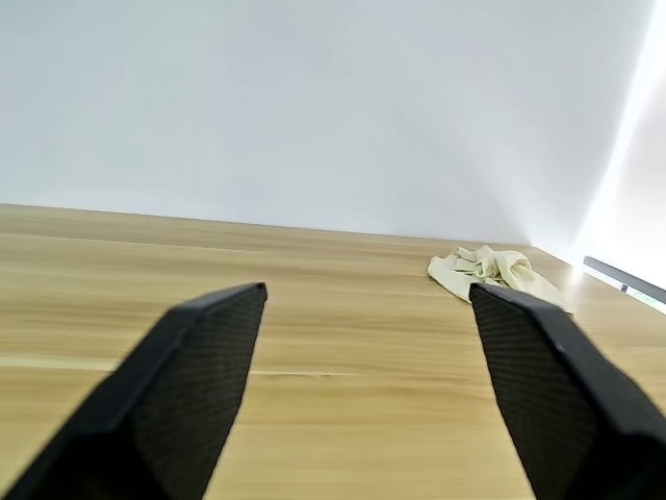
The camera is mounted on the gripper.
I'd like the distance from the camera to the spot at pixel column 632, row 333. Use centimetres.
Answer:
45.1 centimetres, roughly.
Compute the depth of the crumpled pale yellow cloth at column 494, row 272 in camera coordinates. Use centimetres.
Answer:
54.2 centimetres or so.
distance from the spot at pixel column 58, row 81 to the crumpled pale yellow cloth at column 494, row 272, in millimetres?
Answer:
About 847 millimetres apart.
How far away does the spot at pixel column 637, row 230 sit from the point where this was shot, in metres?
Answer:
Approximately 0.735 metres.
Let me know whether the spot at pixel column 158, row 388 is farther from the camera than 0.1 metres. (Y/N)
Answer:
N
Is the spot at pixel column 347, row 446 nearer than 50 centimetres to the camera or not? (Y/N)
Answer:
Y
